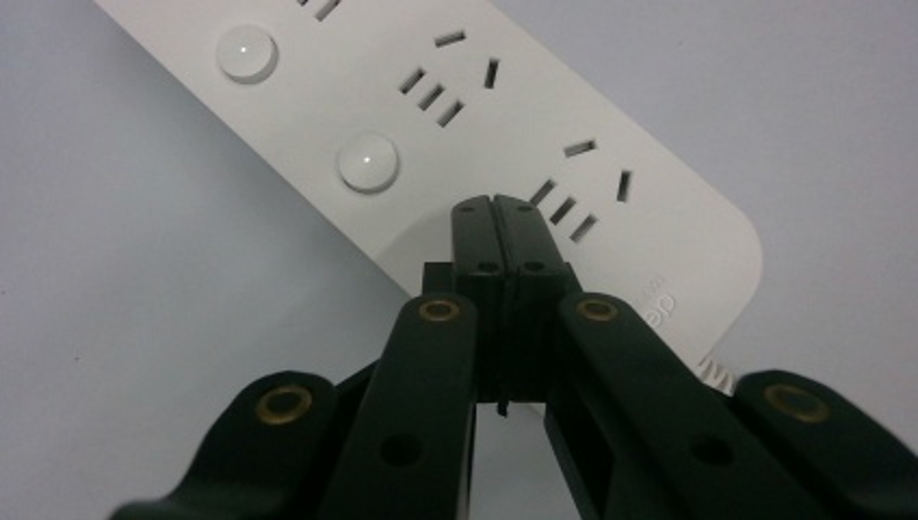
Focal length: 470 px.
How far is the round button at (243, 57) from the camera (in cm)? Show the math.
Physical size ≈ 1.4 cm
Edges: (227, 74), (267, 34)
Size in the image = √((267 − 227)² + (74 − 34)²) = 57 px
Distance = focal length × physical size ÷ size in the image = 470 × 1.4 ÷ 57 = 11.5 cm
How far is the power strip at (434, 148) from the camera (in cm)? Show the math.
Physical size ≈ 6.7 cm
Edges: (356, 243), (527, 36)
Size in the image = √((527 − 356)² + (243 − 36)²) = 268 px
Distance = focal length × physical size ÷ size in the image = 470 × 6.7 ÷ 268 = 11.8 cm
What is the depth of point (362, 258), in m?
0.142
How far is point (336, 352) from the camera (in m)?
0.139
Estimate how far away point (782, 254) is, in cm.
14.0
